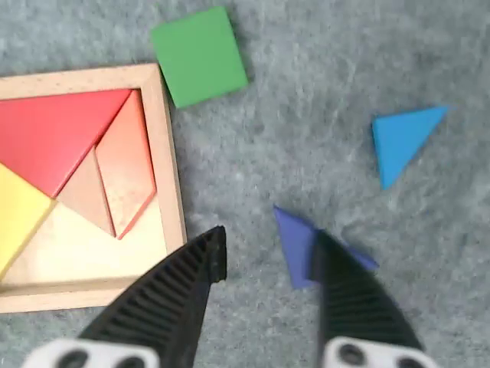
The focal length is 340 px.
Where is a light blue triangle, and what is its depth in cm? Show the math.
Pixel: (402, 138)
Edges: (376, 117), (418, 150)
Apparent size = √((418 − 376)² + (150 − 117)²) = 53 px
Physical size ≈ 2.7 cm
Distance from the camera = focal length × physical size ÷ apparent size = 340 × 2.7 ÷ 53 = 17.3 cm
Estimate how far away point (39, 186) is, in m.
0.173
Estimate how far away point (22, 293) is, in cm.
19.2
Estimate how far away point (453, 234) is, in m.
0.188
